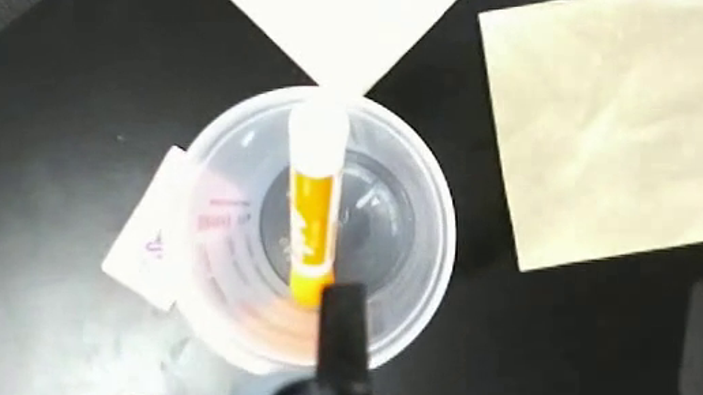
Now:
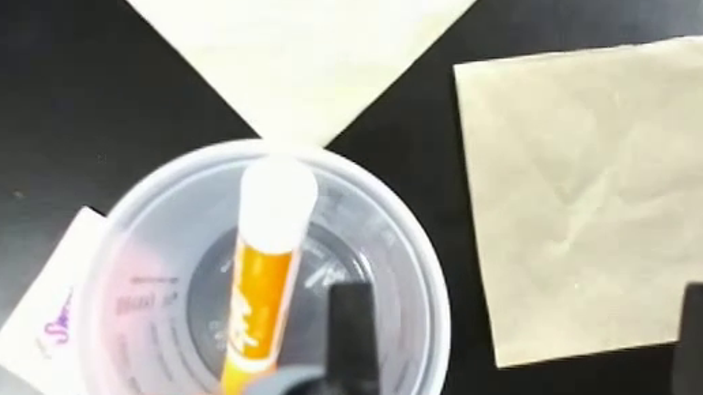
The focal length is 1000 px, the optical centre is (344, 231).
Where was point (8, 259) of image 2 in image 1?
[114, 190]
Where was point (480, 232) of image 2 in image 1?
[503, 156]
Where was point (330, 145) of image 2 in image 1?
[371, 88]
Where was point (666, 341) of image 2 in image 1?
[668, 250]
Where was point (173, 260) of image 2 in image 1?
[245, 187]
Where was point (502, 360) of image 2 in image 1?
[524, 264]
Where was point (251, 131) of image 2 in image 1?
[307, 78]
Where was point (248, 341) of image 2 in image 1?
[306, 250]
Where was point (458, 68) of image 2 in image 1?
[482, 16]
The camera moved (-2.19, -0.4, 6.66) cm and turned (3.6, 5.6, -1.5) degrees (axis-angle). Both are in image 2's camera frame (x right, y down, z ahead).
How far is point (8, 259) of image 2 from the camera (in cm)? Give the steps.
Same point in image 1: (114, 190)
Lens distortion: small
Without the rotation = (114, 190) rotated by (-3.6, -5.6, 1.5) degrees = (9, 245)
Shift in y = 245 - 259 = -14 px
Pixels from centre = 245 - 231 = 14 px
Depth = (focal length * move down - pixels from centre * move ahead) / shift = (1000 * (-0.4) - 14 * 6.66) / (-14) = (-400 - 93.24) / (-14) = -493.24 / (-14) = 35.2 cm
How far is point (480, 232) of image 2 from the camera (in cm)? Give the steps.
Same point in image 1: (503, 156)
Lens distortion: small
Without the rotation = (503, 156) rotated by (-3.6, -5.6, 1.5) degrees = (405, 222)
Shift in x = 405 - 480 = -75 px
Pixels from centre = 405 - 344 = 61 px
Depth = (focal length * move right - pixels from centre * move ahead) / shift = (1000 * (-2.19) - 61 * 6.66) / (-75) = (-2190 - 406.26) / (-75) = -2596.26 / (-75) = 34.6 cm
